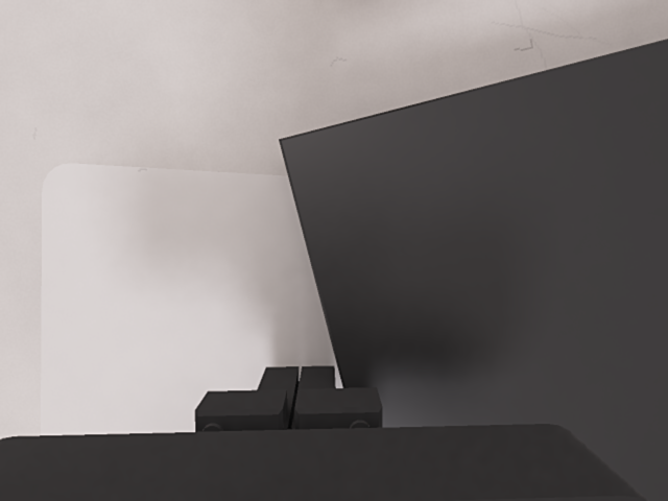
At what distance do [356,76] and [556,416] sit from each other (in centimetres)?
13.1

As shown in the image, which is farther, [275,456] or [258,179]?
[258,179]

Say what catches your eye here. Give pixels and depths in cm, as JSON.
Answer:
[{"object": "box", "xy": [504, 255], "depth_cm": 12.6}]

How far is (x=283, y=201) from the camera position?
15.4cm

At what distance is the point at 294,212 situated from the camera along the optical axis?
0.506 feet

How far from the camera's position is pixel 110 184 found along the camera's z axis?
153 millimetres

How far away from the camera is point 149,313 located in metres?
0.157

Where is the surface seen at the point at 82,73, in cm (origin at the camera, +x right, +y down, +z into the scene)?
(-9.0, -6.4, 15.1)

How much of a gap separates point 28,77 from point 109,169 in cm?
4.3

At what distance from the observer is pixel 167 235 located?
6.10 inches

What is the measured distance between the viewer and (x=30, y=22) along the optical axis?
0.149m

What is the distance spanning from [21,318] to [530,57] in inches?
8.29

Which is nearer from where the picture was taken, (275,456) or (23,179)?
(275,456)

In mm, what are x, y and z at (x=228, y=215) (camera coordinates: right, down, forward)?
(-39, -13, 154)

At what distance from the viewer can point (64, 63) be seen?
0.150 meters

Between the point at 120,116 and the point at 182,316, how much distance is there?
0.076m

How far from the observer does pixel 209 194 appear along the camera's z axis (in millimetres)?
154

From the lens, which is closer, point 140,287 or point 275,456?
point 275,456
